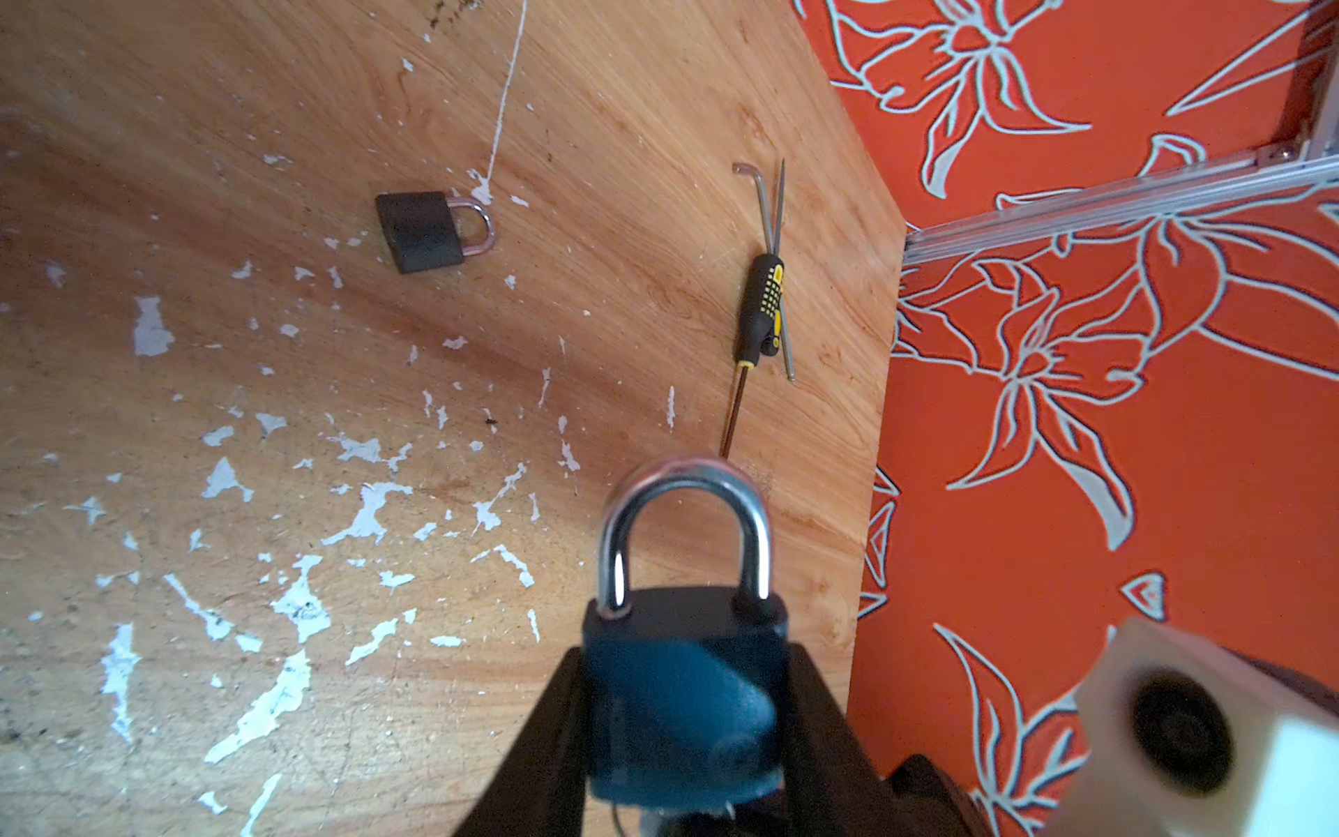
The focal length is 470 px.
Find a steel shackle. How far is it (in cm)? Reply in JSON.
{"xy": [690, 472], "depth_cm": 8.2}
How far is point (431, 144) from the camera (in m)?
0.230
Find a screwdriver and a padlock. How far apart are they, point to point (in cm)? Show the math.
Screwdriver: pixel (764, 335), depth ≈ 40.1 cm
Padlock: pixel (685, 649), depth ≈ 7.9 cm
Offset in the image plane ≈ 11.6 cm
Depth offset = 40.1 - 7.9 = 32.2 cm
Total distance = √(offset in the image plane² + depth offset²) = √(11.6² + 32.2²) = 34.2 cm
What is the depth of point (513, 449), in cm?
25.9
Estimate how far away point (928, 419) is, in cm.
67.1
